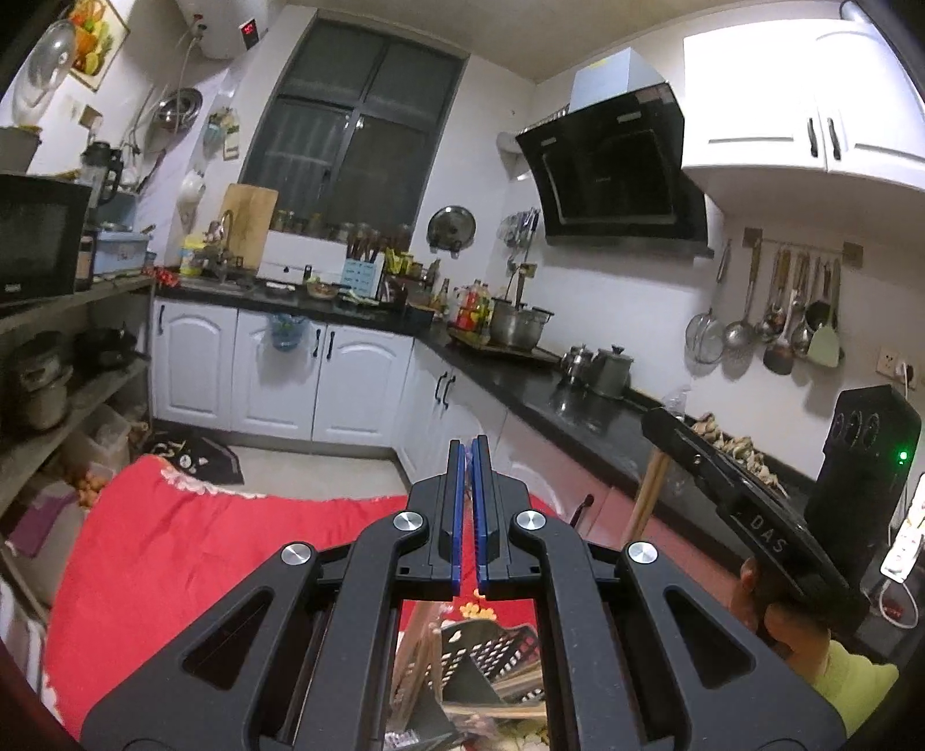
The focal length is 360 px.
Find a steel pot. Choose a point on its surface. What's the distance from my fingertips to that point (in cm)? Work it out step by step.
Where the fingertips would meet: at (461, 460), depth ≈ 13.1 cm
Steel pot: at (515, 327), depth ≈ 139.6 cm
Ahead = object depth - fingertip depth = 139.6 - 13.1 = 126.5 cm
Right of the fingertips ≈ 21.1 cm
Down from the fingertips ≈ -19.6 cm
Distance = √(ahead² + right² + down²) = √(126.5² + 21.1² + (-19.6)²) = 129.7 cm
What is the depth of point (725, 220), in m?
0.871
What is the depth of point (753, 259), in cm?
78.1
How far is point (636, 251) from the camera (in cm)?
123.7
